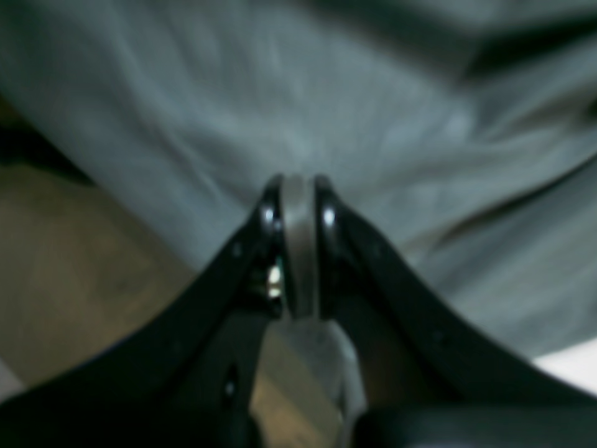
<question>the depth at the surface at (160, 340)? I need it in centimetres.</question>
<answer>5.7 centimetres.</answer>
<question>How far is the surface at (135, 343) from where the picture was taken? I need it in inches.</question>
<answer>2.2 inches.</answer>
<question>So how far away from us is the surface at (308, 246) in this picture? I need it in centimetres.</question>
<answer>9.0 centimetres.</answer>
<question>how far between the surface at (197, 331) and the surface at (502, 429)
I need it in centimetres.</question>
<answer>4.6 centimetres.</answer>
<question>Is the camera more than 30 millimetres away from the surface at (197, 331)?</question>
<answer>Yes.</answer>
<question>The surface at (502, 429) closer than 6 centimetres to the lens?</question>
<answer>Yes.</answer>
